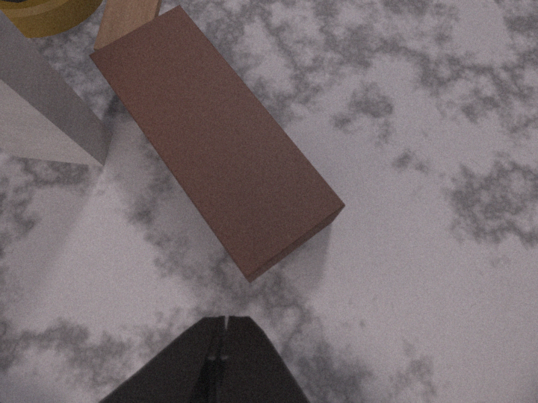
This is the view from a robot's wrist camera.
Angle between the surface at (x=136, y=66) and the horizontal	0 degrees
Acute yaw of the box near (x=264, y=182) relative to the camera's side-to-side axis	54 degrees
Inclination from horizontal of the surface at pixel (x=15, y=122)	90 degrees
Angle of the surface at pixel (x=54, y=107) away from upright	0 degrees
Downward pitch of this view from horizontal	74 degrees
